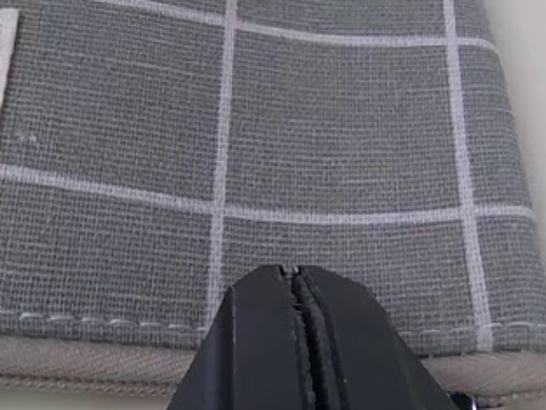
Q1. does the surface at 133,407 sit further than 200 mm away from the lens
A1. no

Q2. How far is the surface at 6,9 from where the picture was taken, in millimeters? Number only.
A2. 111

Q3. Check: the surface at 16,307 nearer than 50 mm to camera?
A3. no

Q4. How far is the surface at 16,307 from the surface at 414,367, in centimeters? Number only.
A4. 5.1

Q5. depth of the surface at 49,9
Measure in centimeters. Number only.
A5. 11.3

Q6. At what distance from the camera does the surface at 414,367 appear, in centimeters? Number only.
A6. 7.2

